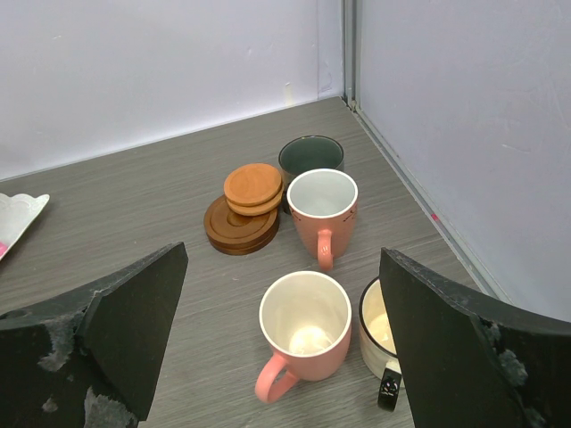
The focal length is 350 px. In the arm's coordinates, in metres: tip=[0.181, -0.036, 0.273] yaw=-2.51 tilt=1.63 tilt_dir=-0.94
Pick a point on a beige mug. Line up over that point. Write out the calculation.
Beige mug: pixel (389, 374)
Going straight down, the gripper lands at: (326, 416)
Offset right in the image ≈ 0.060 m
Offset up in the image ≈ 0.017 m
Image right, in the arm's axes = (cos(yaw), sin(yaw)) = (cos(-2.51), sin(-2.51)) = (-0.807, -0.590)
Image up, in the arm's axes = (-sin(yaw), cos(yaw)) = (0.590, -0.807)
Move = offset right × image right + offset up × image up = 0.060 × (-0.807, -0.590) + 0.017 × (0.590, -0.807) = (-0.038, -0.049) m
Target = tip + move = (0.181, -0.036) + (-0.038, -0.049) = (0.143, -0.085) m
Distance to move = √((-0.038)² + (-0.049)²) = 0.062 m
Lined up before moving (within 0.02 m)? 0.062 ≥ 0.02, so no
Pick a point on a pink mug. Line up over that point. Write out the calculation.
Pink mug: pixel (306, 307)
Going straight down, the gripper lands at: (326, 416)
Offset right in the image ≈ -0.010 m
Offset up in the image ≈ 0.086 m
Image right, in the arm's axes = (cos(yaw), sin(yaw)) = (cos(-2.51), sin(-2.51)) = (-0.807, -0.590)
Image up, in the arm's axes = (-sin(yaw), cos(yaw)) = (0.590, -0.807)
Move = offset right × image right + offset up × image up = -0.010 × (-0.807, -0.590) + 0.086 × (0.590, -0.807) = (0.059, -0.064) m
Target = tip + move = (0.181, -0.036) + (0.059, -0.064) = (0.240, -0.100) m
Distance to move = √(0.059² + (-0.064)²) = 0.087 m
Lined up before moving (within 0.02 m)? 0.087 ≥ 0.02, so no
